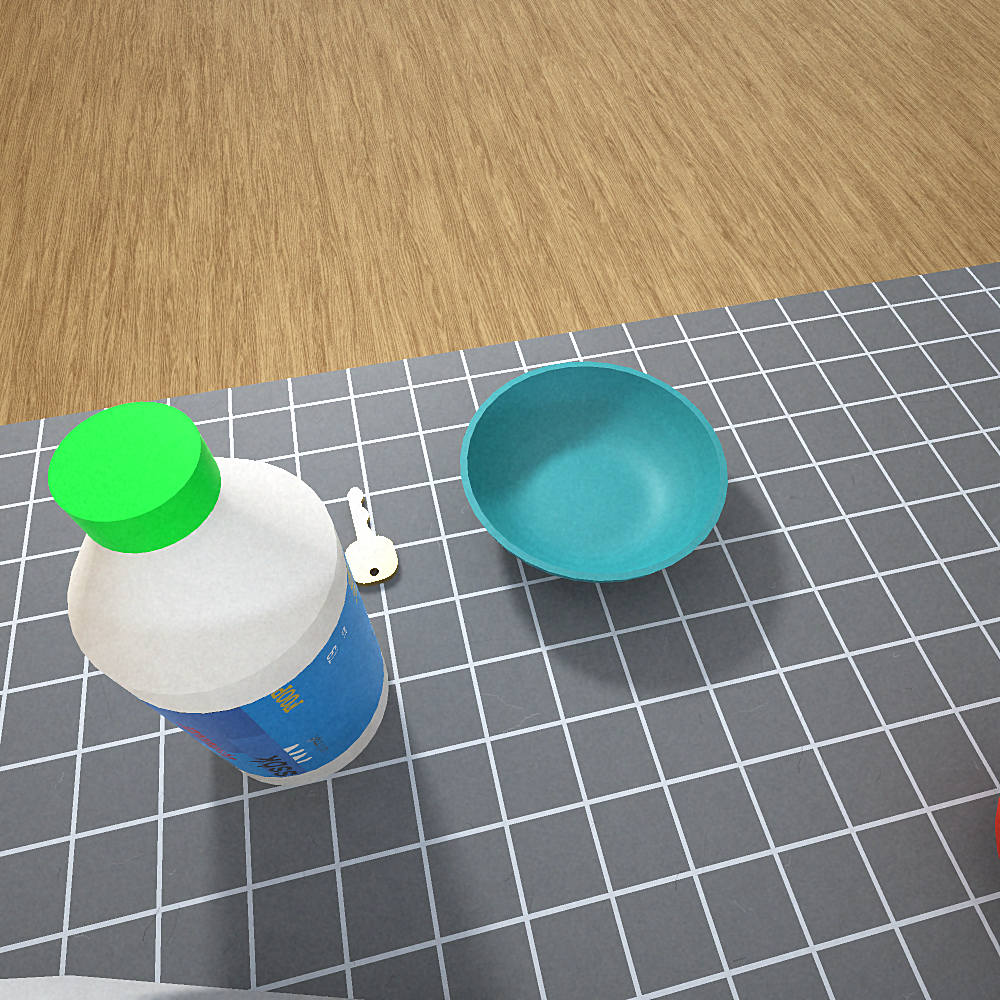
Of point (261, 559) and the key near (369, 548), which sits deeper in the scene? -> the key near (369, 548)
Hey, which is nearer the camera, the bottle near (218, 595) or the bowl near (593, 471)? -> the bottle
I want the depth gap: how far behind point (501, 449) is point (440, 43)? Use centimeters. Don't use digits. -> one hundred ninety centimetres
